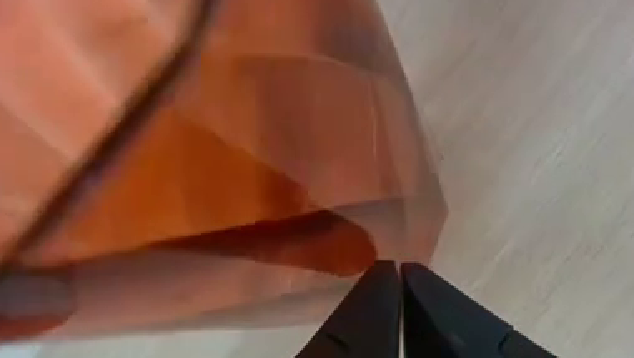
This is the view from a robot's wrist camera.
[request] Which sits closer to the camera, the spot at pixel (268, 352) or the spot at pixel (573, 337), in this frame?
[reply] the spot at pixel (573, 337)
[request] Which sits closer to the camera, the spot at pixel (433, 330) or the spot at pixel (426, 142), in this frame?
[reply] the spot at pixel (433, 330)
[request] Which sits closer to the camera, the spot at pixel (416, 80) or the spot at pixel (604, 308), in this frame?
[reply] the spot at pixel (604, 308)
